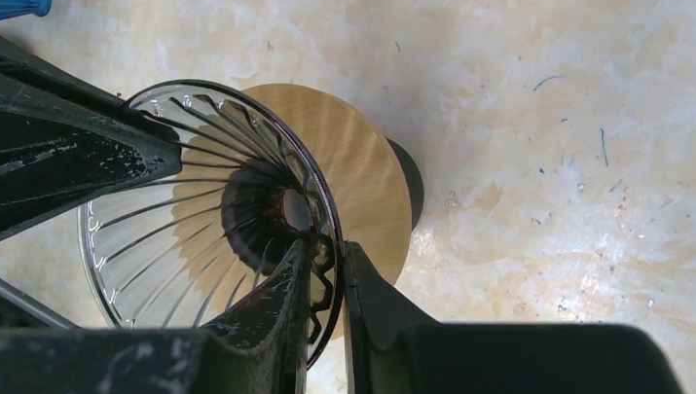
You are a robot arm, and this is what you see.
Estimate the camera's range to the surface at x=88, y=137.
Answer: Approx. 13.3 centimeters.
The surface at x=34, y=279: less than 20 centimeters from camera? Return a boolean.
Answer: False
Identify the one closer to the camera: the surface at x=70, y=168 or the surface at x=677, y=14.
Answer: The surface at x=70, y=168.
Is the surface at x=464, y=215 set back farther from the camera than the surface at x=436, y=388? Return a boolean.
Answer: True
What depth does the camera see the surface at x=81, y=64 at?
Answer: Approx. 41.0 centimeters.
